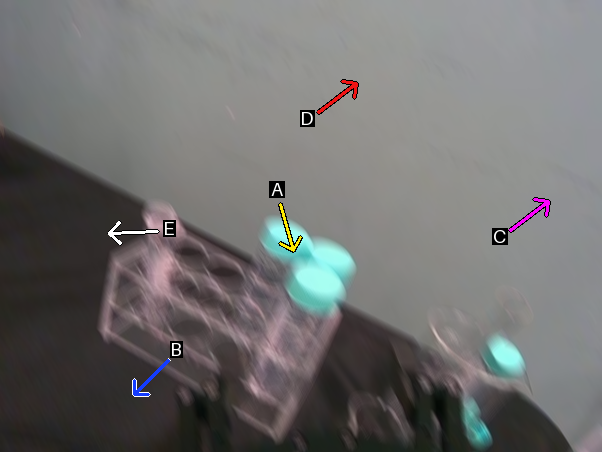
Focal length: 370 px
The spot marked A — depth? about 25.4 cm
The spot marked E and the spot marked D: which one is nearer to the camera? the spot marked E
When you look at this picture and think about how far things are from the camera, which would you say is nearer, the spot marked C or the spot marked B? the spot marked B
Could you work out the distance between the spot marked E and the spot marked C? about 68.6 cm
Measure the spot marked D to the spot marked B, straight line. about 60.7 cm
